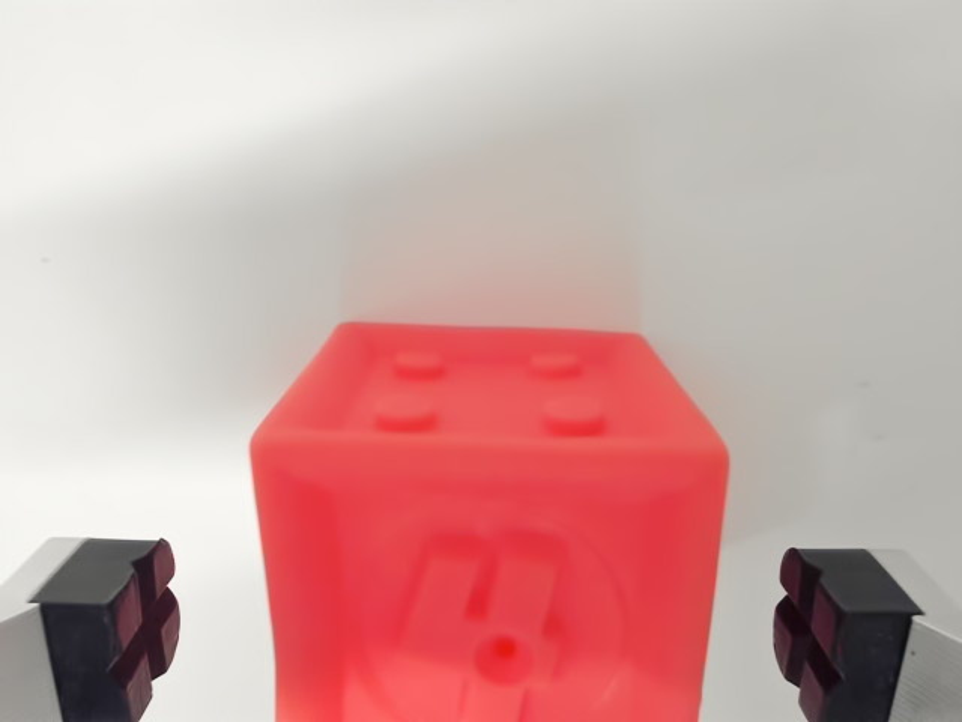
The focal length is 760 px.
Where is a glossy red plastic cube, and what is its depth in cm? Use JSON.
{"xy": [489, 503], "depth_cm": 9.0}
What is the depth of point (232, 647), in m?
0.153
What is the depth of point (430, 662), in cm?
9.6
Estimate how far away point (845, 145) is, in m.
0.124
